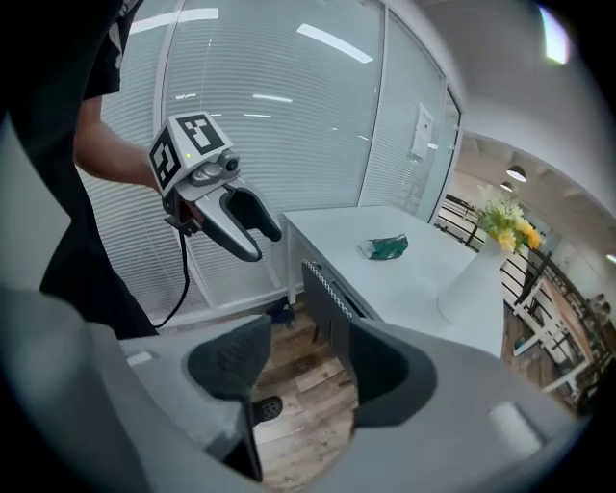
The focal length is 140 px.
What distance separates the spot at (x=234, y=141) from the camera? (in inches) Number only.
Answer:
19.8
Estimate the distance between the camera and the spot at (x=285, y=308). (in inches) Number only.
Answer:
45.8
The spot at (x=288, y=310) vs the spot at (x=374, y=147), which is nearer the lens?
Answer:
spot at (x=374, y=147)
Give the depth of the spot at (x=423, y=273) relative to the camera. (in inches) Number only.
Answer:
17.7
Please report the distance between the lens and the spot at (x=233, y=118). (in inches) Number only.
Answer:
17.7
